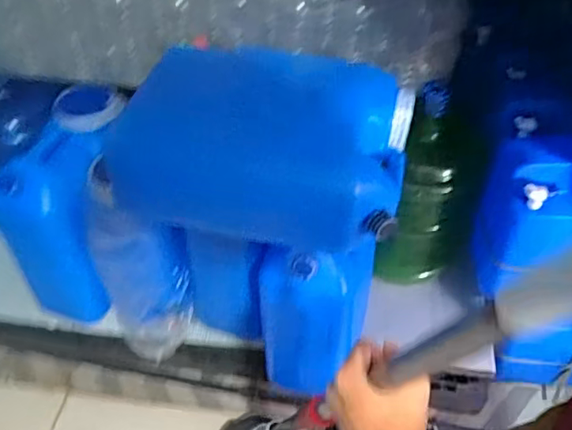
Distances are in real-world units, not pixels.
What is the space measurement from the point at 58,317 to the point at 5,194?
0.34 m

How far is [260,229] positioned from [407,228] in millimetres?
416

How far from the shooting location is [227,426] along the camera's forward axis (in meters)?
1.23

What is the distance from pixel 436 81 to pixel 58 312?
89.9 centimetres

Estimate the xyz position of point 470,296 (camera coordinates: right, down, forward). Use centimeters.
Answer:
(43.3, 19.2, 134.0)

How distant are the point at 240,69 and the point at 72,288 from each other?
58.4 centimetres

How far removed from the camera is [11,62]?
1.03 metres

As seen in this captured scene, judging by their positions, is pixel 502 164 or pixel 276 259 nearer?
pixel 276 259

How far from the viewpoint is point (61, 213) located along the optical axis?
1008 mm

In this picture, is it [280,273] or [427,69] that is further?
[427,69]

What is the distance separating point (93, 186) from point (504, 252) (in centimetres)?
73.9

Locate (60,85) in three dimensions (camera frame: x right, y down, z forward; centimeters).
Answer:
(-42.7, -24.5, 108.1)

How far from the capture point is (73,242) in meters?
1.07

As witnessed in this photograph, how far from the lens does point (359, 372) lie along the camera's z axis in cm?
47.7

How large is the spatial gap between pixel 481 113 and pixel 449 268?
1.167 ft

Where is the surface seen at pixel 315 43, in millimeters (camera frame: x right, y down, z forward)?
(52, -297, 993)

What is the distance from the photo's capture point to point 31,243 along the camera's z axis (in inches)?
42.82

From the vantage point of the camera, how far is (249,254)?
909 millimetres

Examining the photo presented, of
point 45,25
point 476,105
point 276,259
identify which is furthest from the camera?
point 476,105

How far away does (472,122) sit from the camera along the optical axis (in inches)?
42.07

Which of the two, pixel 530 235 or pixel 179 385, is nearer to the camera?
pixel 530 235

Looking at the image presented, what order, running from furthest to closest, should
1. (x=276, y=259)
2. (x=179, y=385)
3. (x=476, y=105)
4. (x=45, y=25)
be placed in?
(x=179, y=385)
(x=476, y=105)
(x=45, y=25)
(x=276, y=259)

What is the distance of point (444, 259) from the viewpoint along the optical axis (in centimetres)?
123.7
